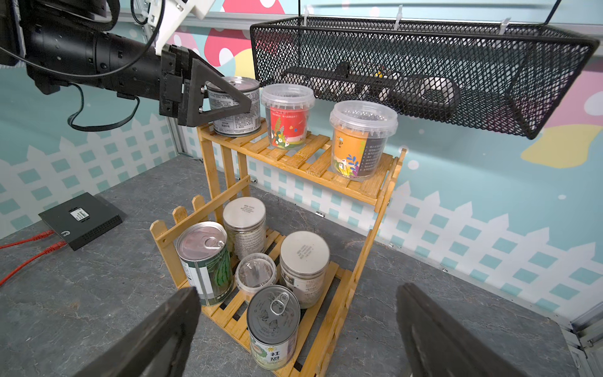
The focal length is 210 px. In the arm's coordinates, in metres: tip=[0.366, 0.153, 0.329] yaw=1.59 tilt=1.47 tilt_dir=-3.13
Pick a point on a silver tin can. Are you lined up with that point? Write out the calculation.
Silver tin can: pixel (241, 126)
Spot straight below the gripper: below the picture
Error right in the picture ≈ -0.081 m
Error up in the picture ≈ 0.247 m
Picture right, in the arm's axes = (cos(yaw), sin(yaw)) = (cos(1.59), sin(1.59)) = (-0.019, 1.000)
Picture up, in the arm's axes = (-sin(yaw), cos(yaw)) = (-1.000, -0.019)
Move = error right · picture right + error up · picture up = -0.081 · (-0.019, 1.000) + 0.247 · (-1.000, -0.019) = (-0.245, -0.086) m
New position = tip + move = (0.366, 0.153) + (-0.245, -0.086) = (0.121, 0.067) m
Distance to move = √((-0.245)² + (-0.086)²) = 0.260 m
Lined up (within 0.02 m)? 0.260 ≥ 0.02, so no
